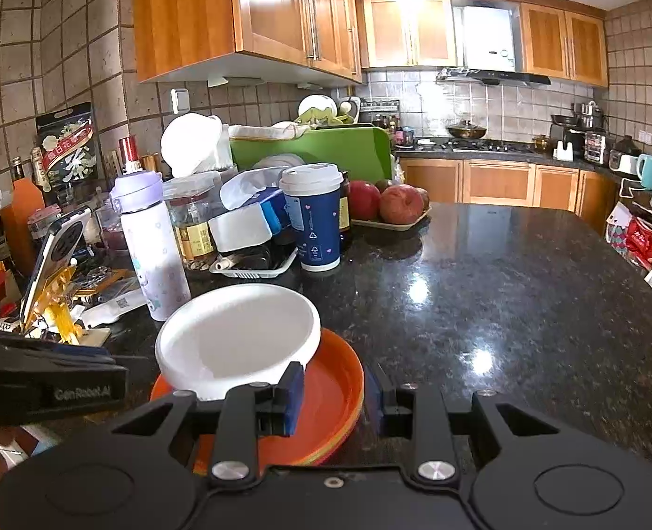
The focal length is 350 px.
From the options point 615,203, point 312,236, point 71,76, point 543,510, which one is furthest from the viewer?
point 615,203

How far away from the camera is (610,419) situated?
225mm

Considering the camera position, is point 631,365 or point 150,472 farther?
point 631,365

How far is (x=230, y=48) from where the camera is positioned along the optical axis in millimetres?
784

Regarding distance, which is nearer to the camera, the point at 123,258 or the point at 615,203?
the point at 123,258

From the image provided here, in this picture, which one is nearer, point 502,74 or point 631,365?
point 631,365

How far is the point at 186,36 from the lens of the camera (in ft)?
2.573

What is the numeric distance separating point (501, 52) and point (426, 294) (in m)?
2.934

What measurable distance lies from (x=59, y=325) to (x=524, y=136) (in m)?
3.639

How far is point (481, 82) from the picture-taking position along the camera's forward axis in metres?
2.721

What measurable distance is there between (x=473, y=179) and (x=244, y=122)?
6.219 feet

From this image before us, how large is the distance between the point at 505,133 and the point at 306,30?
2.489 m

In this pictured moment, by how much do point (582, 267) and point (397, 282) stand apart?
1.106 ft

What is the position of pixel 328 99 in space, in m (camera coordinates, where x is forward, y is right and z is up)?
(2.062, 0.008, 1.052)

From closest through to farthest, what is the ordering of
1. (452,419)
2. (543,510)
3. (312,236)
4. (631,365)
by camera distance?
1. (543,510)
2. (452,419)
3. (631,365)
4. (312,236)

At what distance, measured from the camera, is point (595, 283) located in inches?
17.25

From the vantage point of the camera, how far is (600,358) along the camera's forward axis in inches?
11.72

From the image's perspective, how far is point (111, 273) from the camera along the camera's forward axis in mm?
565

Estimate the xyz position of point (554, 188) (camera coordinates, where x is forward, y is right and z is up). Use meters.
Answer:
(2.442, 1.896, 0.668)

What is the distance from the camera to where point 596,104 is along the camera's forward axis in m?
2.364

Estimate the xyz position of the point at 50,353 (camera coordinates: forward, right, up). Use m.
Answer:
(0.124, -0.130, -0.039)

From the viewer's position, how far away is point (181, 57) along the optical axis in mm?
816

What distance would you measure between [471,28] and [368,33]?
883 millimetres
